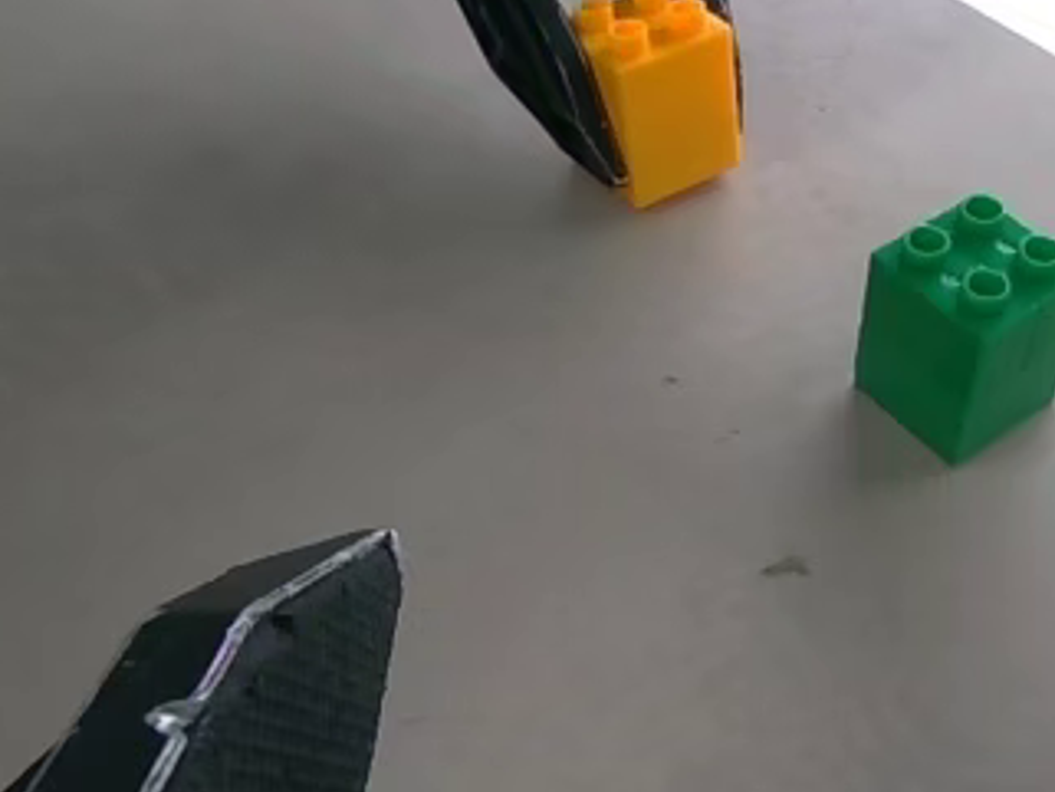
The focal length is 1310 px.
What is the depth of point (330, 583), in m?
0.088
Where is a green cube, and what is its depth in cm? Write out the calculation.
Pixel: (971, 300)
Edge pixels: (891, 416), (1037, 234)
Apparent size = √((1037 - 891)² + (416 - 234)²) = 233 px
Physical size ≈ 4.6 cm
Distance = focal length × physical size / apparent size = 1310 × 4.6 / 233 = 25.9 cm
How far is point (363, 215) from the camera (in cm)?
30.8
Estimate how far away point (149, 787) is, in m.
0.064
